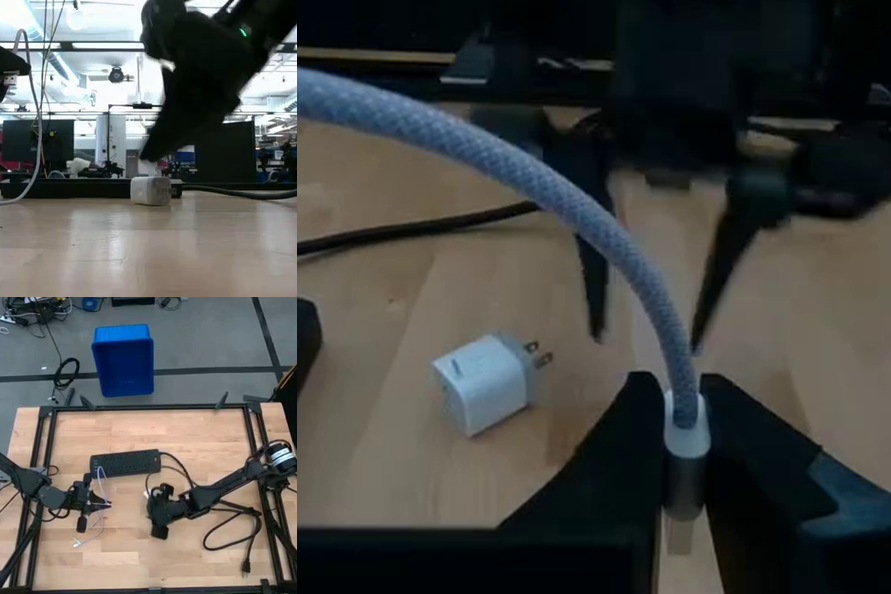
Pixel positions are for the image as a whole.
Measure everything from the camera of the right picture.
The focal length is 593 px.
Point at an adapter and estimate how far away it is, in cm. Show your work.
Pixel: (484, 381)
Opposite edges: (478, 340), (515, 413)
Size in pixels = √((515 - 478)² + (413 - 340)²) = 82 px
Physical size ≈ 3.9 cm
Depth = focal length · physical size / size in pixels = 593 · 3.9 / 82 = 28.2 cm
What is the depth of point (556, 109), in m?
0.632
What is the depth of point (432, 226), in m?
0.416
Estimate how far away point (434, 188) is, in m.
0.473
